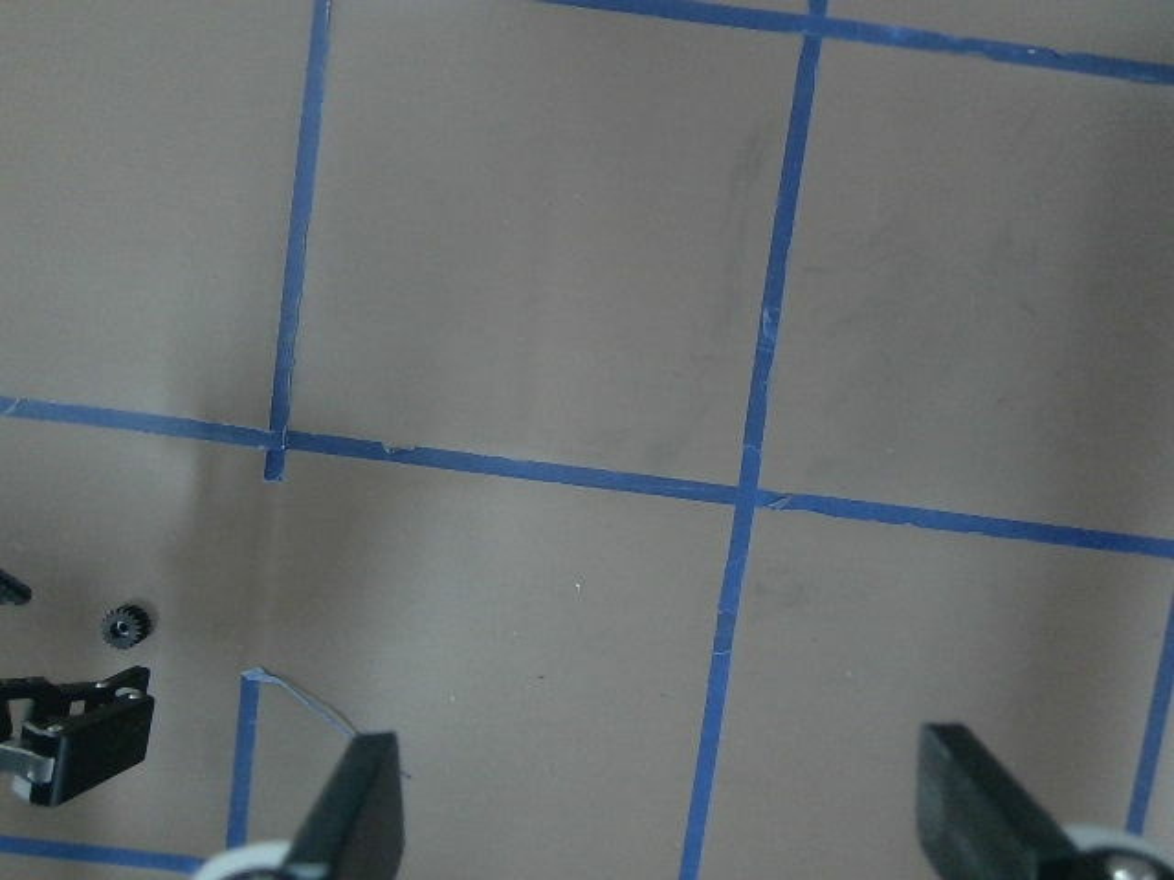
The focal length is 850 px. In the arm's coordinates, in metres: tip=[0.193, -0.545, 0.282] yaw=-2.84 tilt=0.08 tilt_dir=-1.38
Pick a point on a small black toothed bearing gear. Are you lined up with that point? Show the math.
Small black toothed bearing gear: at (123, 624)
Where the gripper would land: (611, 535)
Offset right in the picture ≈ -0.257 m
Offset up in the picture ≈ -0.042 m
Picture right, in the arm's axes = (cos(yaw), sin(yaw)) = (cos(-2.84), sin(-2.84)) = (-0.955, -0.297)
Picture up, in the arm's axes = (-sin(yaw), cos(yaw)) = (0.297, -0.955)
Move = offset right * picture right + offset up * picture up = -0.257 * (-0.955, -0.297) + (-0.042) * (0.297, -0.955) = (0.233, 0.116) m
Target = tip + move = (0.193, -0.545) + (0.233, 0.116) = (0.426, -0.429) m
Length of the move = sqrt(0.233^2 + 0.116^2) = 0.260 m
Lined up (within 0.02 m)? 0.260 >= 0.02, so no
